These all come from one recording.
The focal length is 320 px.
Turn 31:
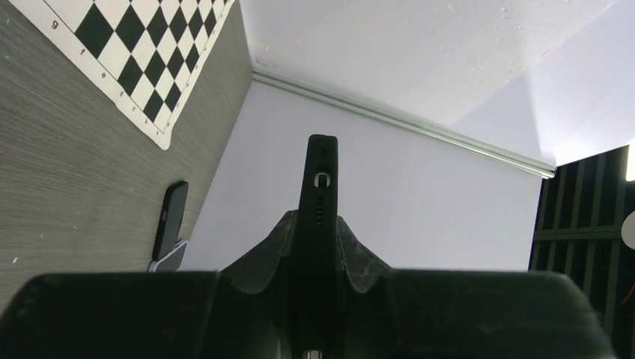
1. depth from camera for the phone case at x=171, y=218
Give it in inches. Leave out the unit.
24.3
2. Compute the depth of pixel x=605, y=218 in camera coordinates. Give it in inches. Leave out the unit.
79.0
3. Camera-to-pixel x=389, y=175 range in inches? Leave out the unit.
36.8
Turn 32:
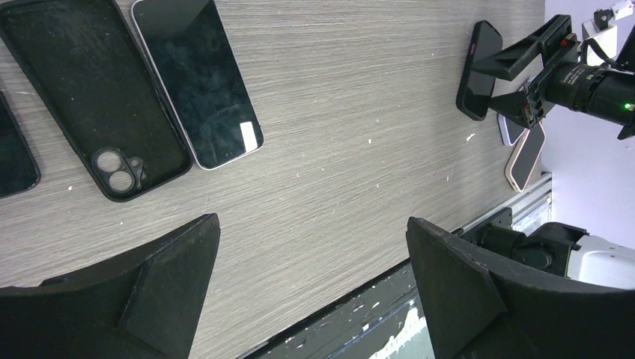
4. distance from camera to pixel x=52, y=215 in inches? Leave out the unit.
9.6
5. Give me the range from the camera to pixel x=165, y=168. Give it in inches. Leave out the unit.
11.0
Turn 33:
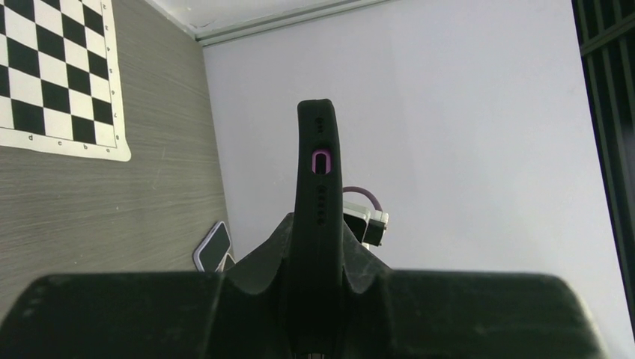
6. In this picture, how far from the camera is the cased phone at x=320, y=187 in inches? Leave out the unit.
3.7
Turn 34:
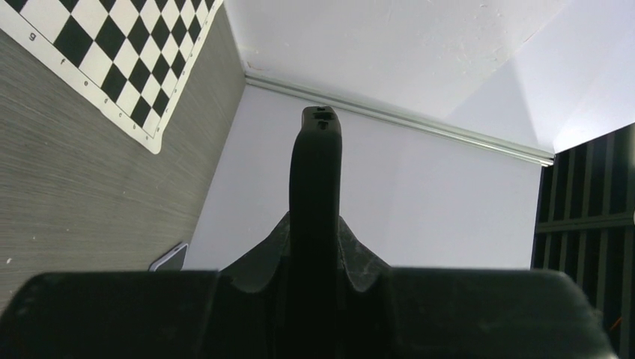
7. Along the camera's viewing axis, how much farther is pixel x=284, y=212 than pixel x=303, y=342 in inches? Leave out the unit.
31.8
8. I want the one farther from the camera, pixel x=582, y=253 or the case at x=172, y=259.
pixel x=582, y=253
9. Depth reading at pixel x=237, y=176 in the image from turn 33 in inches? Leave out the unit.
34.7
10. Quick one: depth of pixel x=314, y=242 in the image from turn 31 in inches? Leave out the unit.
3.8
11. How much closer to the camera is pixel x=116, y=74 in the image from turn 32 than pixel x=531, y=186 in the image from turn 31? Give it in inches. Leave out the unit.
28.7
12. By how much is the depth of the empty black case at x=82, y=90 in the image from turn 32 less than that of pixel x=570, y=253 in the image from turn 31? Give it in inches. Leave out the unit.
76.6
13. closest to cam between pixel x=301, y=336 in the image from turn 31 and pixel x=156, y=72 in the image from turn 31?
pixel x=301, y=336 in the image from turn 31
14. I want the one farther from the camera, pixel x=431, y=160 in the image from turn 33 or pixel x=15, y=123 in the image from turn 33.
pixel x=431, y=160 in the image from turn 33
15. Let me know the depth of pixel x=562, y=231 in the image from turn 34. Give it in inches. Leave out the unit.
97.8
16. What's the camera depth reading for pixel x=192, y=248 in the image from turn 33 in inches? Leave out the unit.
26.5
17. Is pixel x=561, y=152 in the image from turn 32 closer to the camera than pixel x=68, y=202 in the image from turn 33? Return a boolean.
False
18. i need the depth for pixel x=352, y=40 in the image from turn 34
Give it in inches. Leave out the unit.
27.2
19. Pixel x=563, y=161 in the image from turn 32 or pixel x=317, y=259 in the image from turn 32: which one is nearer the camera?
pixel x=317, y=259 in the image from turn 32
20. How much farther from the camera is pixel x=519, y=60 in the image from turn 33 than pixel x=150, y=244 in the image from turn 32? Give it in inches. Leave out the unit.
26.7
